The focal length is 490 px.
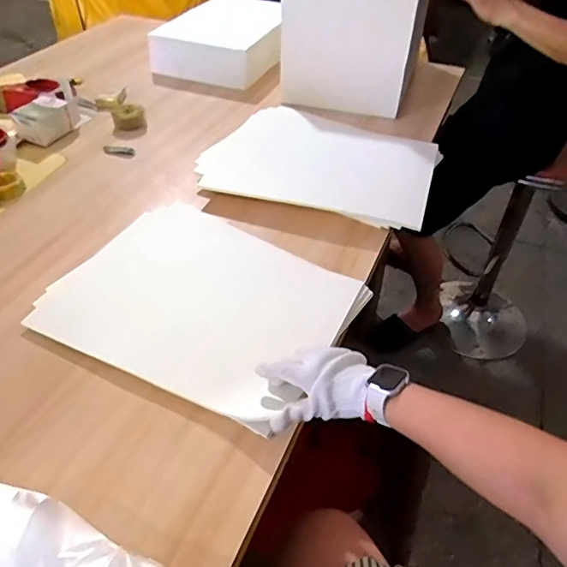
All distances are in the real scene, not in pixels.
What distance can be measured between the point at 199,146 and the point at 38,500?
847 millimetres

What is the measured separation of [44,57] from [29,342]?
4.068 feet

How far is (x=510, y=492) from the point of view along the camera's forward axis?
403mm

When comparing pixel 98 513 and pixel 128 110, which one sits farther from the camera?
pixel 128 110

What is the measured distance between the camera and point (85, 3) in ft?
7.81

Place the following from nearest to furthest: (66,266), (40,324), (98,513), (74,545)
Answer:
(74,545), (98,513), (40,324), (66,266)

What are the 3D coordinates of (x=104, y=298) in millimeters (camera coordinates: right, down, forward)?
(-268, 23, 735)

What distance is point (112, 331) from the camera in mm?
692

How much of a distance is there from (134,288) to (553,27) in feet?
3.28

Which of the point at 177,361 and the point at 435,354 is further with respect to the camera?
the point at 435,354

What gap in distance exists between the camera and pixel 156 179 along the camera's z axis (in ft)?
3.47

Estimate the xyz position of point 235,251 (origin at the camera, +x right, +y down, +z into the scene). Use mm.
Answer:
(-80, -53, 810)

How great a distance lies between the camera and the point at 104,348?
2.225ft

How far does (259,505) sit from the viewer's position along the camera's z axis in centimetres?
55.0

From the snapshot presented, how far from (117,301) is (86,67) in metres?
1.24

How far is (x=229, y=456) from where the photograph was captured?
0.58 metres

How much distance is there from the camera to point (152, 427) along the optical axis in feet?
1.98

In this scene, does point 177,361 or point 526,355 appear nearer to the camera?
point 177,361

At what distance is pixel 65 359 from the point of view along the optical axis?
2.221 ft

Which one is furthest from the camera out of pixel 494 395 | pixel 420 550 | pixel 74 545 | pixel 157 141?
pixel 494 395

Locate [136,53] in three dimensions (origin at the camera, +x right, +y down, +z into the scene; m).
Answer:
(-0.505, -0.790, 1.681)

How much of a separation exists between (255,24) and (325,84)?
0.992 feet

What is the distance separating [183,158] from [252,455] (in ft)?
2.46
